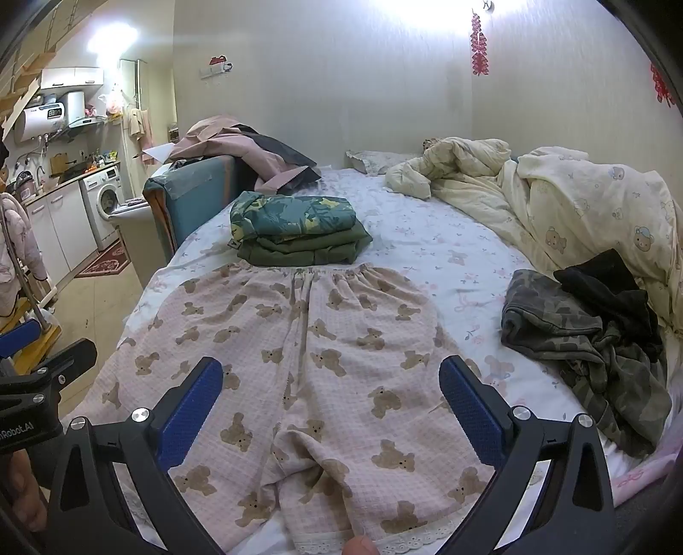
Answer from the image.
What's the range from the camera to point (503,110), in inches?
41.8
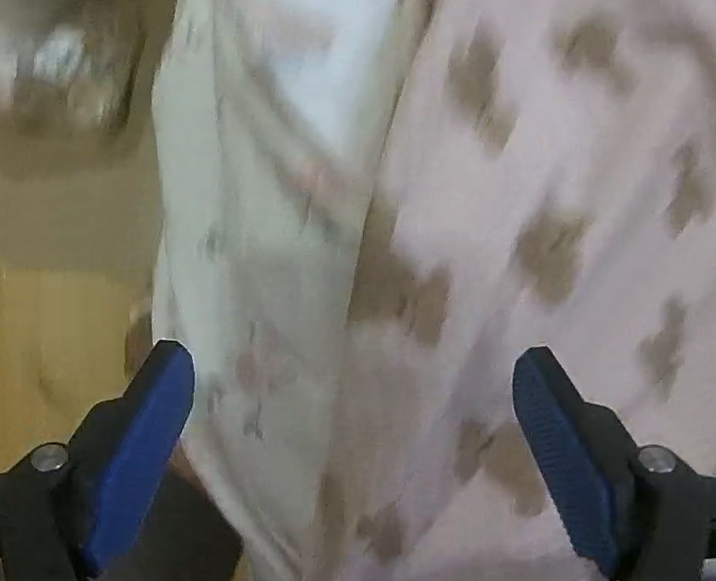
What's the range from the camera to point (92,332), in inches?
21.1
